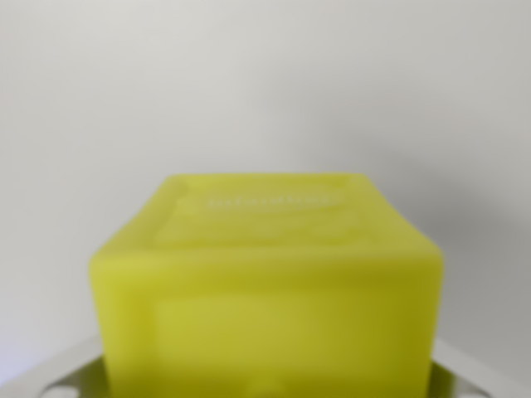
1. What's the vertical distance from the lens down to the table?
It's 32.8 cm up.
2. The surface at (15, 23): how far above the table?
It's 0.0 cm up.
